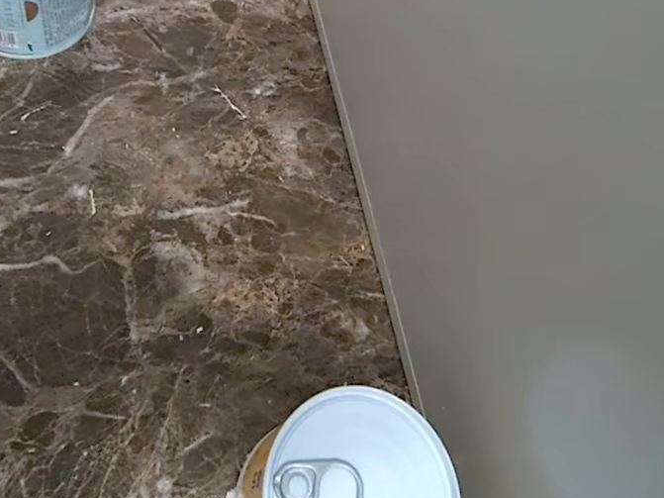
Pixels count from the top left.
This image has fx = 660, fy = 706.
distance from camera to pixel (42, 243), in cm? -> Approximately 30.7 cm.
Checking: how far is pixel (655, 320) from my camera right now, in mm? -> Looks like 190 mm.
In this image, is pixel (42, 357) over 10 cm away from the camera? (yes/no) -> Yes
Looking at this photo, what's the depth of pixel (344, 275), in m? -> Roughly 0.348 m from the viewpoint.
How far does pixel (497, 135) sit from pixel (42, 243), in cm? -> Looks like 21.0 cm.
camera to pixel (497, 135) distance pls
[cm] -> Estimated at 24.6 cm.
